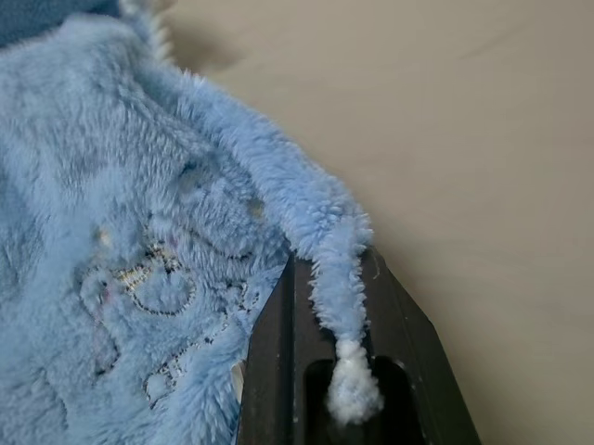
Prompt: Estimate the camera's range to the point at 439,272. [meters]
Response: Around 0.103 meters.

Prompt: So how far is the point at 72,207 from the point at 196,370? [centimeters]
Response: Approximately 5.6 centimeters.

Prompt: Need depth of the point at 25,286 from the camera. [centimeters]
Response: Its depth is about 10.0 centimeters.

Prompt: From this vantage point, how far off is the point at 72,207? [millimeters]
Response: The camera is 100 millimeters from the point at 72,207.

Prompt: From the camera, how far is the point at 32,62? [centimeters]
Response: It's roughly 9.4 centimeters from the lens.

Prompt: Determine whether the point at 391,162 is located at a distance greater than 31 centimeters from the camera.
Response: no

